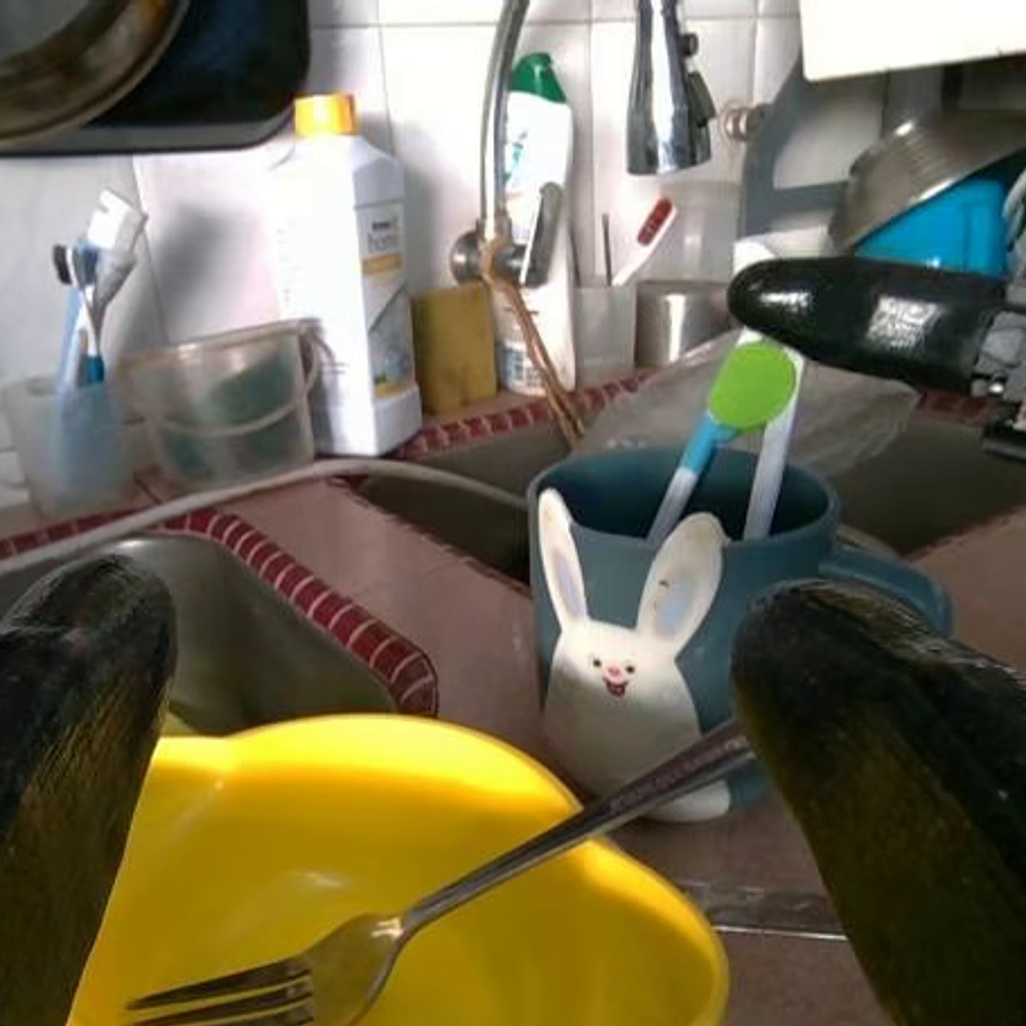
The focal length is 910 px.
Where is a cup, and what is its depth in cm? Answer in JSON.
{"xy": [66, 434], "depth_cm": 54.8}
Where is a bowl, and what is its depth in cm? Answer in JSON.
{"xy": [287, 828], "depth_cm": 23.3}
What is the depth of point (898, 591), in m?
0.23
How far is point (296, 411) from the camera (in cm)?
56.7
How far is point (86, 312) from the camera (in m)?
0.52
